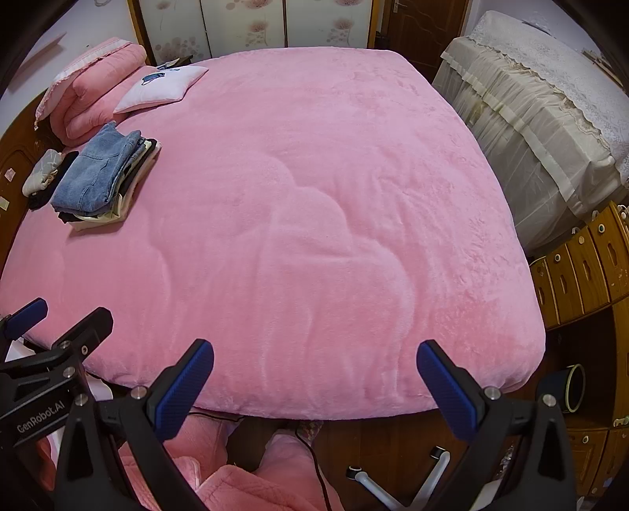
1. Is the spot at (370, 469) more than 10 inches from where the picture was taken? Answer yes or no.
Yes
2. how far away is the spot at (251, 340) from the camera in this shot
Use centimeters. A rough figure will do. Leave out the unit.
35
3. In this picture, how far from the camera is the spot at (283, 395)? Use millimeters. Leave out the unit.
326
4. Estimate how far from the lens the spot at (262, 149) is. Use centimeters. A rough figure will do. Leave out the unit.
52
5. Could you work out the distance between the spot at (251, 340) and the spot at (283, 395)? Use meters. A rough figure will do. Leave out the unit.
0.10
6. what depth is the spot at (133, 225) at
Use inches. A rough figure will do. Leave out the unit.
17
